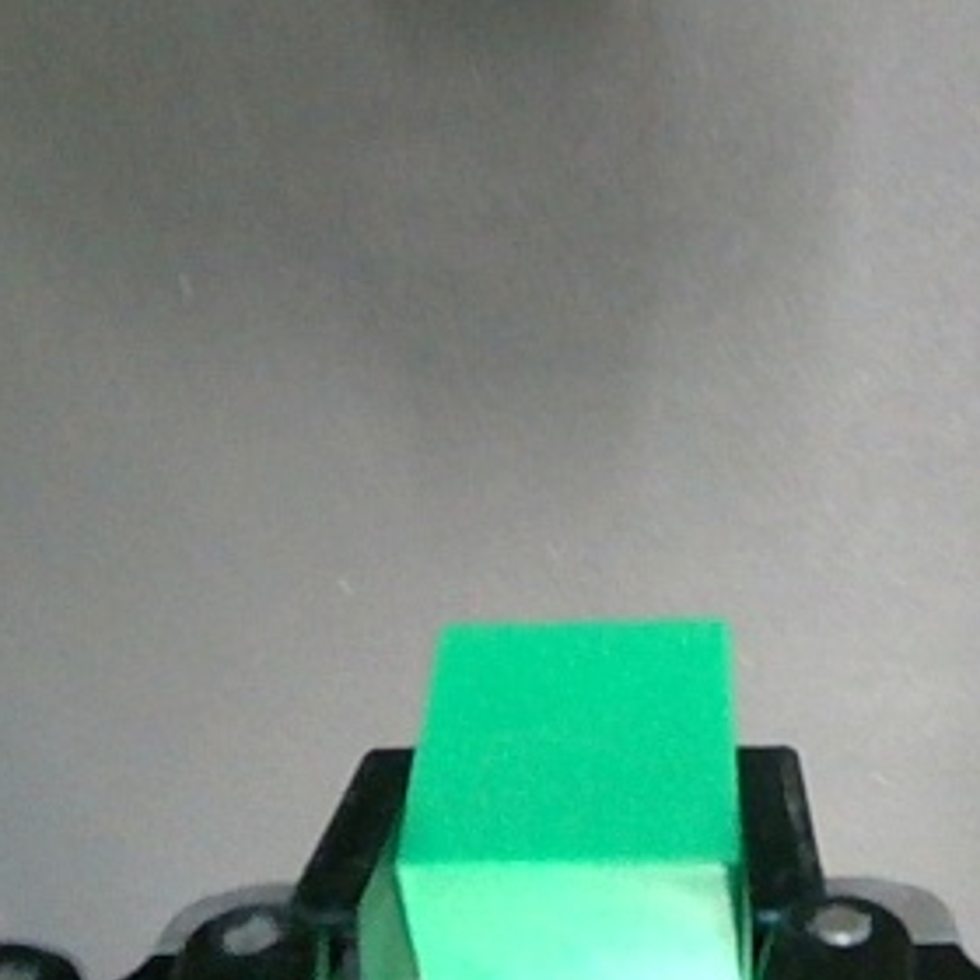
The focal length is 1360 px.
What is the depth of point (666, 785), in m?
0.138
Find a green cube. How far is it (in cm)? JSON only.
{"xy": [575, 820], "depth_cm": 13.4}
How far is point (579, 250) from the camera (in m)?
0.235
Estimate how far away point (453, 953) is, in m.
0.136
